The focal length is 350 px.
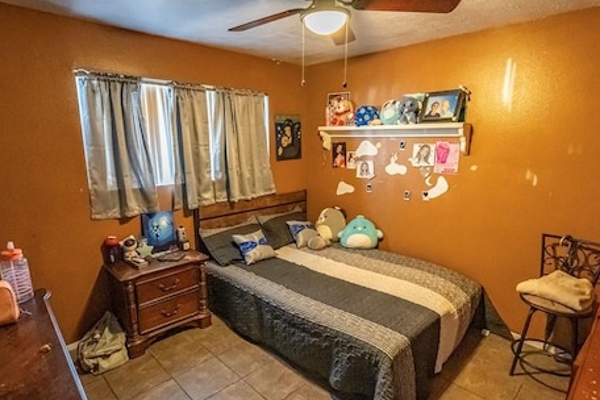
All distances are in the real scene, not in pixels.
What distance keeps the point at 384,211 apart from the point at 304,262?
95cm

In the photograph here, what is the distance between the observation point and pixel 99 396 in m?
2.08

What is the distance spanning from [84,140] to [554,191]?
3.26 metres

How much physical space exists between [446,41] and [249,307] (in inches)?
101

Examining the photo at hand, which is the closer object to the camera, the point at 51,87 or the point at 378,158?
the point at 51,87

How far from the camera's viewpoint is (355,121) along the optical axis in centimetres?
336

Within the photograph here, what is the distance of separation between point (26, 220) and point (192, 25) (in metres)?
1.69

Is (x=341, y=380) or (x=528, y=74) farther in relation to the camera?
(x=528, y=74)

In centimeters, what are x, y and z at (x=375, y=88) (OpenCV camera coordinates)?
(70, -102, 325)

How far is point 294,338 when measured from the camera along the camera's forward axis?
2.23 meters

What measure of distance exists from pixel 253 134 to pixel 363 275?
5.50 ft

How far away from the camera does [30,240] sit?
7.37 feet

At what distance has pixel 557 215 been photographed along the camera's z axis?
240 cm

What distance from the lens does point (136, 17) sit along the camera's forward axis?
2250 mm

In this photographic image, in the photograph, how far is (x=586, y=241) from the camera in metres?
2.28

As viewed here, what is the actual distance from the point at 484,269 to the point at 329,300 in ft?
4.43

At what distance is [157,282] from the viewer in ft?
8.25

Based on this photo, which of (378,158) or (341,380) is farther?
(378,158)

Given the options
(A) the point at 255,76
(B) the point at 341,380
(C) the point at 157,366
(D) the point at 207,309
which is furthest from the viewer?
(A) the point at 255,76

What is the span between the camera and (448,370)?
2.34 meters

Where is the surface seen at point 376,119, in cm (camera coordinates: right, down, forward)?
(71, -74, 323)

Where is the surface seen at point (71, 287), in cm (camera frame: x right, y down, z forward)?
(-163, 63, 245)

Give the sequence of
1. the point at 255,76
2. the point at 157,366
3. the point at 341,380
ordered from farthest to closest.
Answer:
1. the point at 255,76
2. the point at 157,366
3. the point at 341,380
